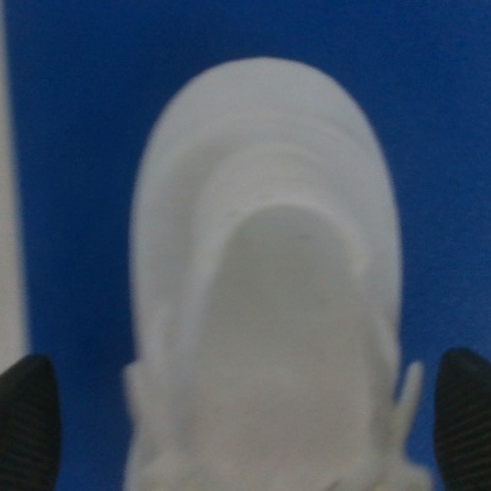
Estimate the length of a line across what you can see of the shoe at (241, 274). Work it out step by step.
Actual size ≈ 6.0 cm
Opposite edges: (131, 274), (400, 274)
Size in the image = 400 − 131 = 269 px
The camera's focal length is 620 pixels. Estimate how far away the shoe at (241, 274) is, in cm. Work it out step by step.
Depth = focal length × actual size ÷ size in the image = 620 × 6.0 ÷ 269 = 13.8 cm
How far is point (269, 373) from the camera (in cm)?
13.8
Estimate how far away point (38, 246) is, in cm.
13.7
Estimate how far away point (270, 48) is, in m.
0.125
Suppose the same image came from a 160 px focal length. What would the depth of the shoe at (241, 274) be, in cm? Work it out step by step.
Depth = focal length × actual size ÷ size in the image = 160 × 6.0 ÷ 269 = 3.6 cm
